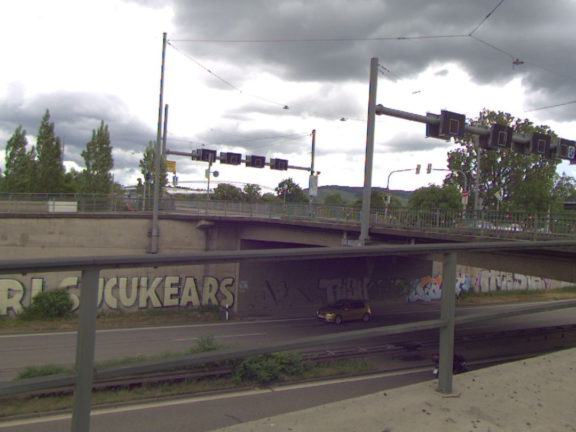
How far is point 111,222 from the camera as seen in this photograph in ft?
109

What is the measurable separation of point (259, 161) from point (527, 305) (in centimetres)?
2996

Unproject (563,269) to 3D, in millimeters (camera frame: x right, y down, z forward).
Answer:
(9831, 1841, 19768)

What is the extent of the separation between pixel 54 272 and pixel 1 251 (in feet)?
10.6

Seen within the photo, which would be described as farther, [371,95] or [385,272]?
[385,272]

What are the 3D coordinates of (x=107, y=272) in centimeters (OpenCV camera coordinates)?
(-1166, 349, 3310)

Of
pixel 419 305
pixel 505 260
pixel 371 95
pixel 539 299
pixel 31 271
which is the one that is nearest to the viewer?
pixel 505 260

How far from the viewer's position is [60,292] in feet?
102

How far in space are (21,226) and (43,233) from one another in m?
1.35

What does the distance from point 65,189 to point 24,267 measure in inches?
768

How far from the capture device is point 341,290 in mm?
44505

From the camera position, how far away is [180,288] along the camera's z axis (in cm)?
3607

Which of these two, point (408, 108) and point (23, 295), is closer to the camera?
point (408, 108)

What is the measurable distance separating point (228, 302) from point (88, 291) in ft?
33.5

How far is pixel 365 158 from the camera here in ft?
83.4

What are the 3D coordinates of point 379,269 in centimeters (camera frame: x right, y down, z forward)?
(792, 447, 4711)

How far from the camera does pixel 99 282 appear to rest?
1294 inches

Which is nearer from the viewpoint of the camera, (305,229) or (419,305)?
(305,229)

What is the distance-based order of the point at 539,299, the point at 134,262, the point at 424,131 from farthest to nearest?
the point at 539,299, the point at 134,262, the point at 424,131

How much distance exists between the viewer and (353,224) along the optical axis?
26351mm

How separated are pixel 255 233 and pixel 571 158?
2194 centimetres

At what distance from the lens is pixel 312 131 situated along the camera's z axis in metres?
64.5

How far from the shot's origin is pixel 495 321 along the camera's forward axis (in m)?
39.5
